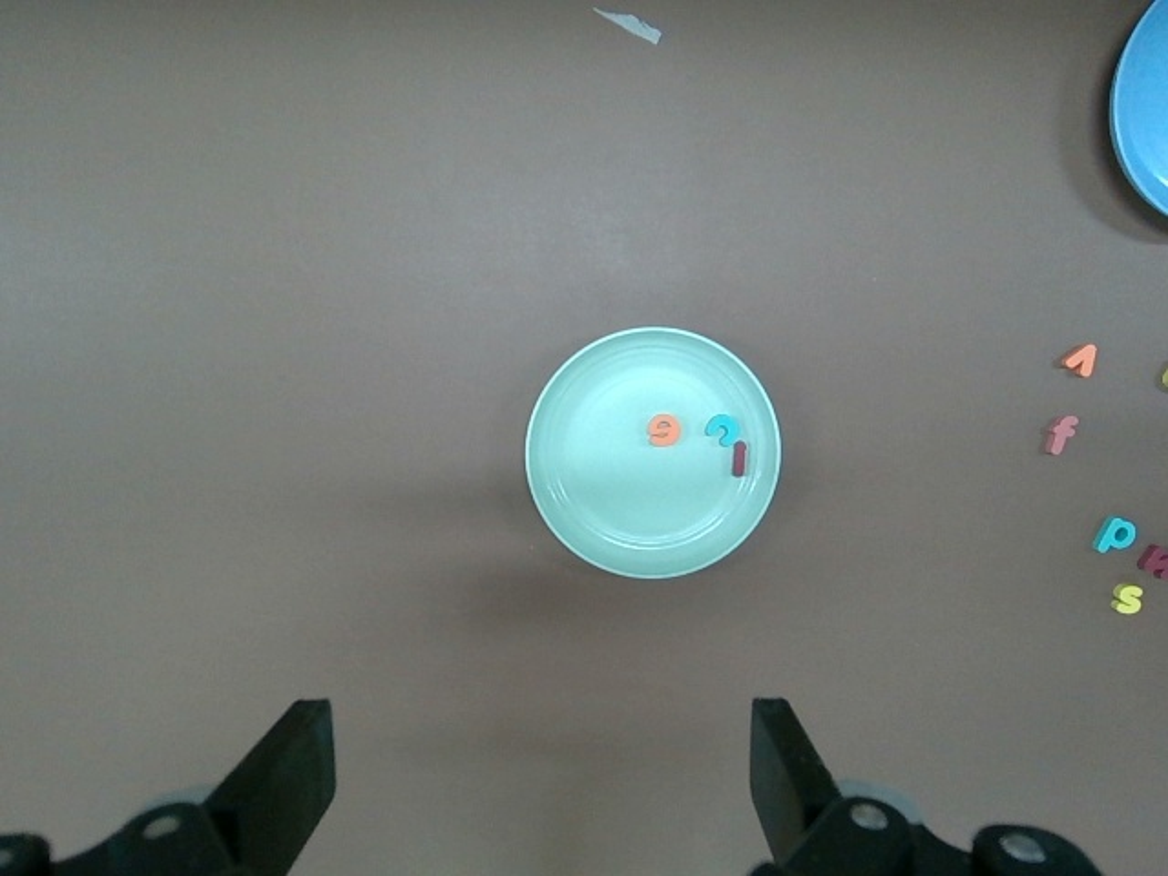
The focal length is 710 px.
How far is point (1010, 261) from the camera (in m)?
0.552
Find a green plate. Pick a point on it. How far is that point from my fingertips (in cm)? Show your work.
Where the fingertips would meet: at (545, 713), depth ≈ 16.4 cm
Green plate: at (603, 502), depth ≈ 57.1 cm
Ahead = object depth − fingertip depth = 57.1 − 16.4 = 40.7 cm
Right of the fingertips ≈ 2.1 cm
Down from the fingertips ≈ -1.7 cm
Straight-line distance = √(ahead² + right² + down²) = √(40.7² + 2.1² + (-1.7)²) = 40.8 cm
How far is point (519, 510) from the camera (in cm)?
58.0
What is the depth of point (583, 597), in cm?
59.1
